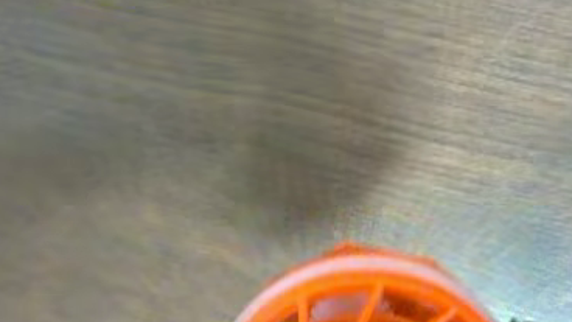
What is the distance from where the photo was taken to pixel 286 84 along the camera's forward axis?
0.460 feet

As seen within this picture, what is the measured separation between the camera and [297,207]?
0.142 m

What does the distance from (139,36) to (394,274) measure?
0.332 ft

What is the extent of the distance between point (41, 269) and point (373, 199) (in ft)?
0.325

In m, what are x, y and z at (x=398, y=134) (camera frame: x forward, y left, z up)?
(0.137, -0.031, 0.007)

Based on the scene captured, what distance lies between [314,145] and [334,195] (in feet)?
0.049

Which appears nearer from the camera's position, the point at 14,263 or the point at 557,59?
the point at 557,59

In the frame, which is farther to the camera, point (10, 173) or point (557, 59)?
point (10, 173)

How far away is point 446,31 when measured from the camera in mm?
134

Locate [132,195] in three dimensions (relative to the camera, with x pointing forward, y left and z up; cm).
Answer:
(14.7, 4.3, -1.0)

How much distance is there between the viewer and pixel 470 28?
0.133m

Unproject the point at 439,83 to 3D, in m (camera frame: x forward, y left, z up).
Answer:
(0.135, -0.042, 0.021)

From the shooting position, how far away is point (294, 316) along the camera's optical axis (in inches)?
3.29

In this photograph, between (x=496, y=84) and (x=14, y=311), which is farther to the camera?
(x=14, y=311)

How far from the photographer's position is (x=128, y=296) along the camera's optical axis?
149mm

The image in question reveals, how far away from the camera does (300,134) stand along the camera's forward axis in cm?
14.0

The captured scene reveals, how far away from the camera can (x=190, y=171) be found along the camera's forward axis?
14.5 centimetres

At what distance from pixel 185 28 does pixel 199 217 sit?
0.172 feet

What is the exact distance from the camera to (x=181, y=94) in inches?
5.68

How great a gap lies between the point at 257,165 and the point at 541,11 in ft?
0.287
